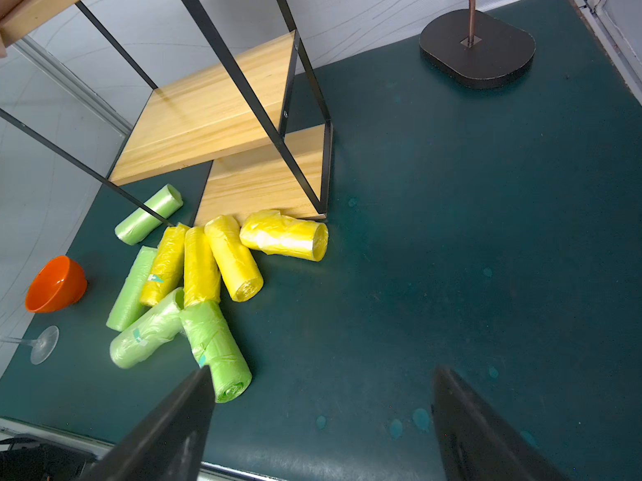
In this image, the light green roll at (216, 351) sits on the gripper's left.
Measured along the approach axis, the fingertips are short of the outermost yellow roll at (238, 267) by 28.8 cm.
The axial distance from the jaws to the light green roll at (216, 351) is 19.6 cm.
